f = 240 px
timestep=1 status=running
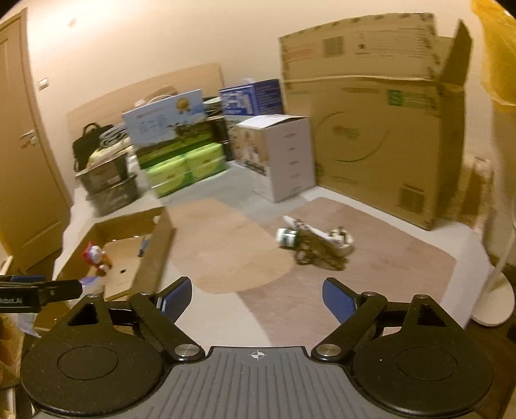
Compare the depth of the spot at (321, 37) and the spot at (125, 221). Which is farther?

the spot at (125, 221)

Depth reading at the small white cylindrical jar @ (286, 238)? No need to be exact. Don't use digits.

four hundred sixteen millimetres

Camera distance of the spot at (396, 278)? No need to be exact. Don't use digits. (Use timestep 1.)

three hundred nineteen millimetres

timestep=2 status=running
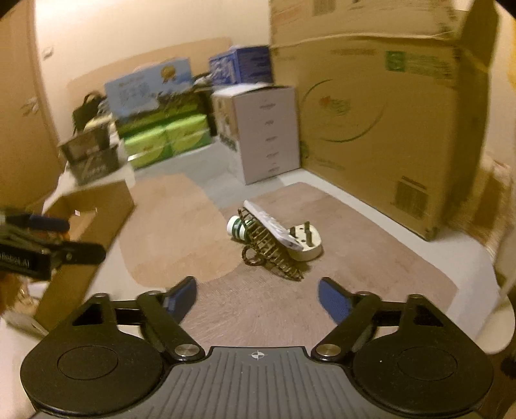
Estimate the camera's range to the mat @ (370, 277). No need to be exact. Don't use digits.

two hundred sixty-six millimetres

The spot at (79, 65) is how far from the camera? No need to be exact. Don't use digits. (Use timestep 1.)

one thousand one hundred forty-two millimetres

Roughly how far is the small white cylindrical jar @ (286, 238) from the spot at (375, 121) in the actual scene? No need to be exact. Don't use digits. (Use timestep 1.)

two hundred seventy-four millimetres

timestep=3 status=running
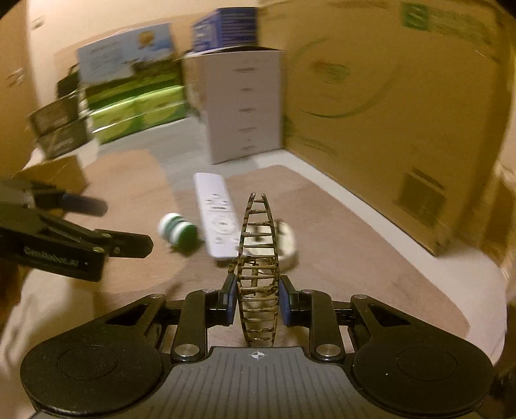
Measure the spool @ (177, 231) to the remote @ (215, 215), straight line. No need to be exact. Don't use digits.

fifty-one millimetres

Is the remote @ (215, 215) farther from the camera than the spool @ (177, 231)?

yes

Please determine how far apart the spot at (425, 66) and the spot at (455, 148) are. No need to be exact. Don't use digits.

eighty-one millimetres

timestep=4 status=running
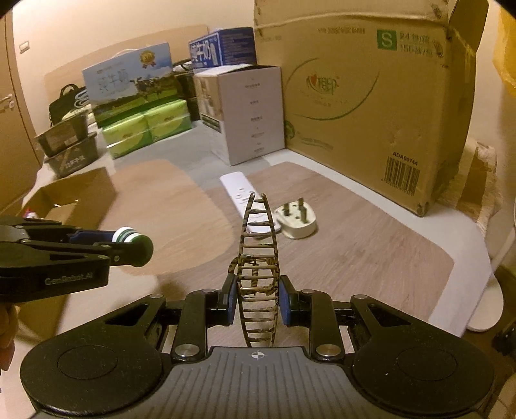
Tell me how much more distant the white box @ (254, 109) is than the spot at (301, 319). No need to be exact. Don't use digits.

three hundred twenty-six millimetres

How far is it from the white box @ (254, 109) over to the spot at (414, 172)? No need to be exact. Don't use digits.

two hundred ninety-nine millimetres

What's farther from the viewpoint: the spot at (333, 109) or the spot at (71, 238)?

the spot at (333, 109)

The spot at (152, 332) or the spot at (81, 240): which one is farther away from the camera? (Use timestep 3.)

the spot at (81, 240)

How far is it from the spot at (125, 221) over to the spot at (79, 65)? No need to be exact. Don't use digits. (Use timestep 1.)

one thousand six hundred seventy-two millimetres

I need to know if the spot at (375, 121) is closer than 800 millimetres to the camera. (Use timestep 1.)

yes

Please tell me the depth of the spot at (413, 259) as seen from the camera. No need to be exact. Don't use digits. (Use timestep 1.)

three hundred thirty-eight millimetres

